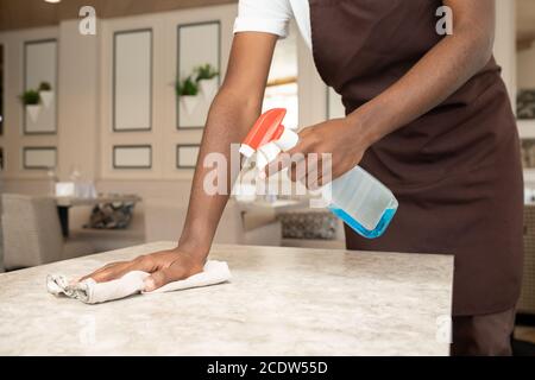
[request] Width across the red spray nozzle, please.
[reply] approx. 1.3 in
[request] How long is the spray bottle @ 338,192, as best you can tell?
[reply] approx. 9.9 in
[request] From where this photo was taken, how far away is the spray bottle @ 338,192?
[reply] approx. 49.3 in
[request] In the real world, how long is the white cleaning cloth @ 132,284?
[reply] approx. 9.5 in
